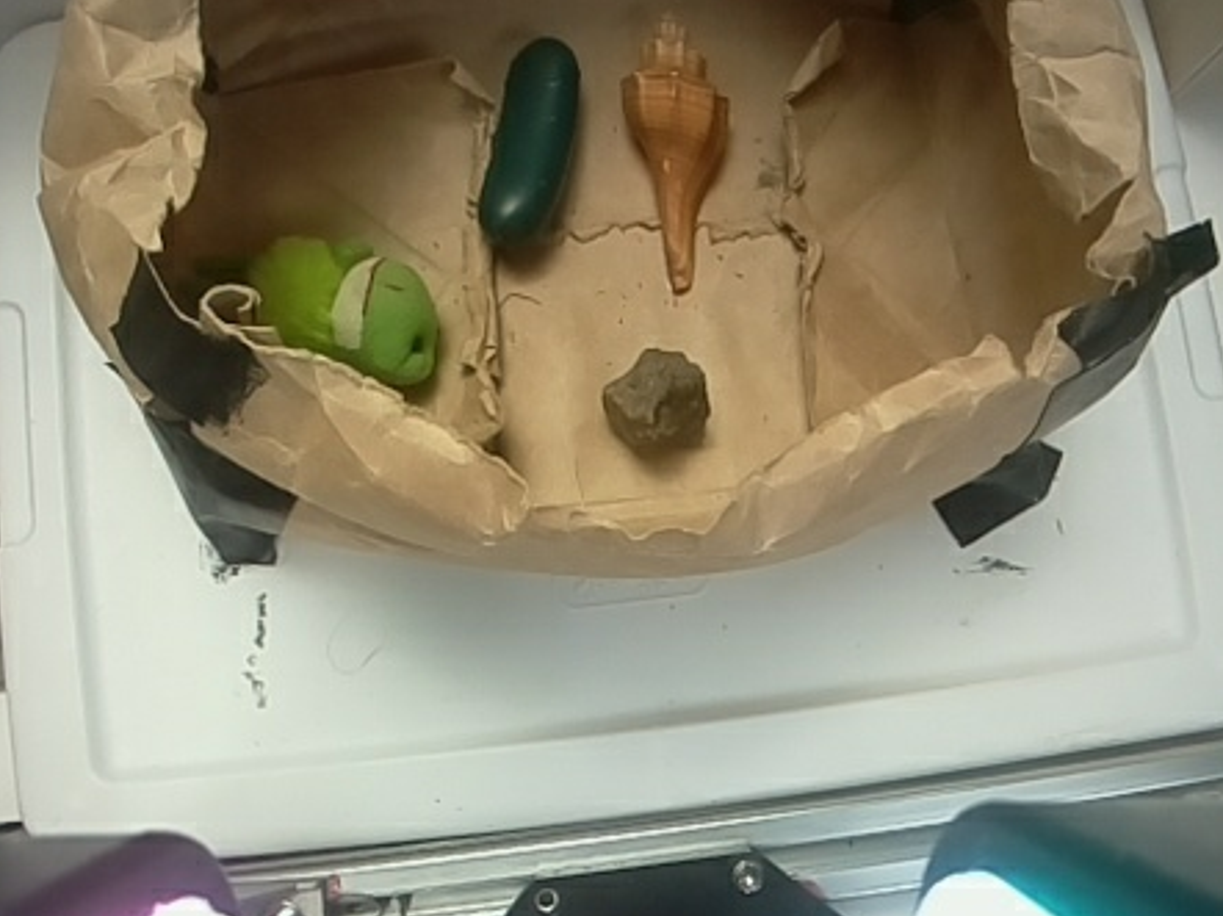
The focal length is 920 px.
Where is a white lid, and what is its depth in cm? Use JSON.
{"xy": [623, 671], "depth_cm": 29.2}
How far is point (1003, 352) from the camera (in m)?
0.17
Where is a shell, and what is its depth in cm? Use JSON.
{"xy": [673, 128], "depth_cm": 28.5}
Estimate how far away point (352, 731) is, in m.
0.29
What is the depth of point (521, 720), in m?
0.29
